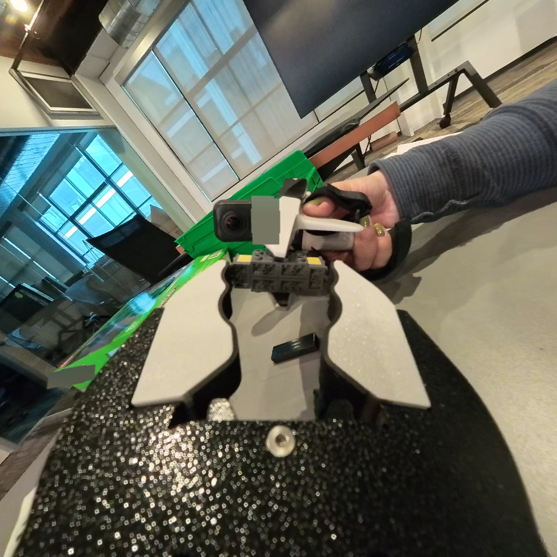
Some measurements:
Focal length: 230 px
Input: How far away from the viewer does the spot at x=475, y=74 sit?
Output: 1.944 m
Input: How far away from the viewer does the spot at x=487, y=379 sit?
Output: 0.129 m
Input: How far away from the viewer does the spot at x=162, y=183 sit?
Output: 3.840 m
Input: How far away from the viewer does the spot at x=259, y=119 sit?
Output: 3.476 m
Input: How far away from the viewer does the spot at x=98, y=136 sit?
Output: 3.623 m
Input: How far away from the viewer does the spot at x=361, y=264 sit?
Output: 0.206 m
